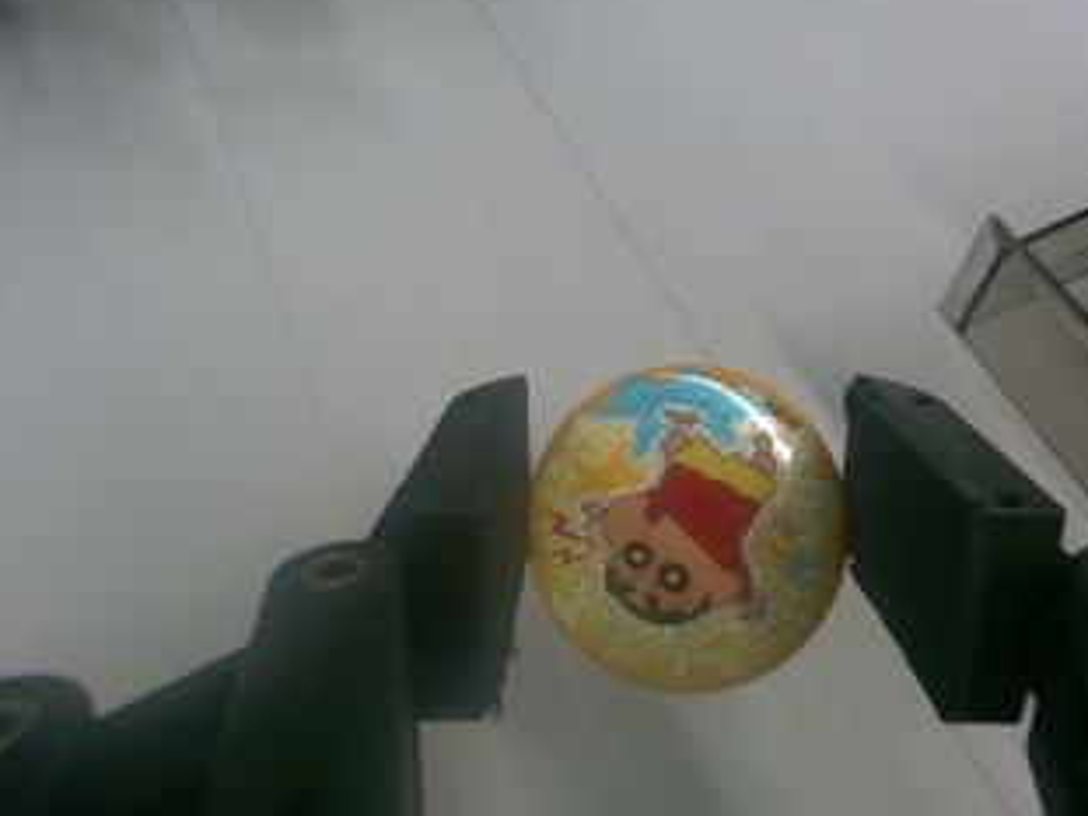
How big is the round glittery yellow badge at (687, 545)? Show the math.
True span: about 3.6 cm
Opposite edges: (687, 369), (687, 688)
Span in the image = 688 - 369 = 319 px
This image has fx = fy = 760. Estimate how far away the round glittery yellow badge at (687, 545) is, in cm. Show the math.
Depth = focal length * true span / span in the image = 760 * 3.6 / 319 = 8.6 cm
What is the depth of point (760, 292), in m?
0.202
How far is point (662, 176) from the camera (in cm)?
22.3
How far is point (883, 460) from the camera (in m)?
0.082
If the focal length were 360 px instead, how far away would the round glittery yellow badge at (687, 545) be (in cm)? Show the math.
Depth = focal length * true span / span in the image = 360 * 3.6 / 319 = 4.1 cm
